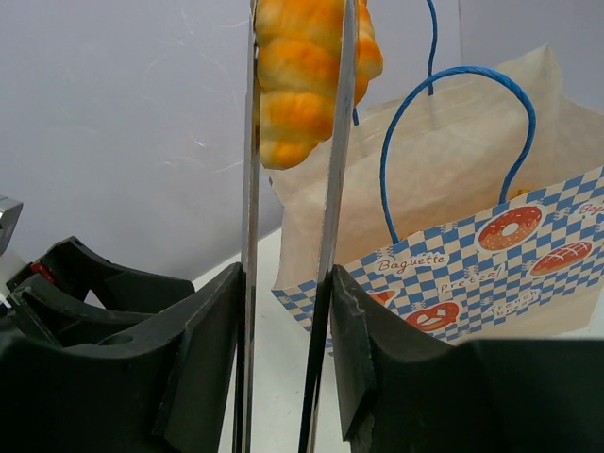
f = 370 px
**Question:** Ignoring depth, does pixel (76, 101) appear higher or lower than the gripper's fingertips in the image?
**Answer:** higher

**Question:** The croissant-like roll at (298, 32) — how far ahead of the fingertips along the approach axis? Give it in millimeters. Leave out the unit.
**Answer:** 64

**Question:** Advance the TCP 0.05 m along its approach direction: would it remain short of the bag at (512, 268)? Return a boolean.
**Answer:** true

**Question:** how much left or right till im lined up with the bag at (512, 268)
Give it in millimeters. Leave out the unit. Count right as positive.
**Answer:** +174

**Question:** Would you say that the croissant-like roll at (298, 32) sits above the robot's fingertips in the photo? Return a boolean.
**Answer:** true

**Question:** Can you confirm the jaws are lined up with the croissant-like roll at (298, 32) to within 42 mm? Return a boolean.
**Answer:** false

